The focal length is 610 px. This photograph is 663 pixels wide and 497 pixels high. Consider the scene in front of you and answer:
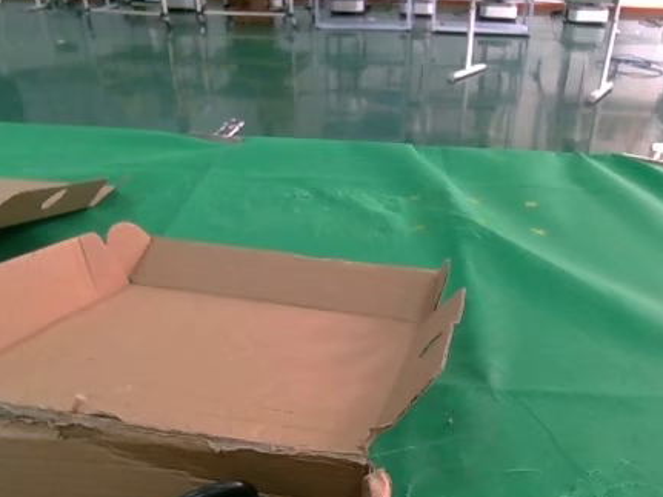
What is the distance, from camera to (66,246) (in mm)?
413

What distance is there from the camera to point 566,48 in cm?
411.3

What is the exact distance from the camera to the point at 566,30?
4.488 m

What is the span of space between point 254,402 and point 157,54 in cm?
429.3

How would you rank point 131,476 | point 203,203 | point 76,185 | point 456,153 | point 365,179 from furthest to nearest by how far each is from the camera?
point 456,153 → point 365,179 → point 203,203 → point 76,185 → point 131,476

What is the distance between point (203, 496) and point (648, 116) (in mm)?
3394

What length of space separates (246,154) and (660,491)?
1.783 feet

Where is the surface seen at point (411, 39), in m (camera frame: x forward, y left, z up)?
(4.386, -0.576, 1.495)

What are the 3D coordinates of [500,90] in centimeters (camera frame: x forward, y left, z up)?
(342.4, -96.1, 89.8)

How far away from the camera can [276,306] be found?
424 millimetres

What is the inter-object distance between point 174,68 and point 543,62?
92.33 inches

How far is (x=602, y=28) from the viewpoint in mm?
4480

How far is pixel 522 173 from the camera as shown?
639 millimetres

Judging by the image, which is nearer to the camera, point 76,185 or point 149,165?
point 76,185

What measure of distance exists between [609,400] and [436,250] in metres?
0.199

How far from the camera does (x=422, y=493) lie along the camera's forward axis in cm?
28.6

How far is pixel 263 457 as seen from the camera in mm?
260

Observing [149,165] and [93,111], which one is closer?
[149,165]

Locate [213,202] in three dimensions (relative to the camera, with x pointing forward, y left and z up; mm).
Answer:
(590, 113, 44)

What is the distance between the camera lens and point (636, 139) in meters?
2.812

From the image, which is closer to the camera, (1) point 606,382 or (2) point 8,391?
(2) point 8,391

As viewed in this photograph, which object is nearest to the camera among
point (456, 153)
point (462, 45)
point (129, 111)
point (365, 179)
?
point (365, 179)

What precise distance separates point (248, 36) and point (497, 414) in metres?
4.607
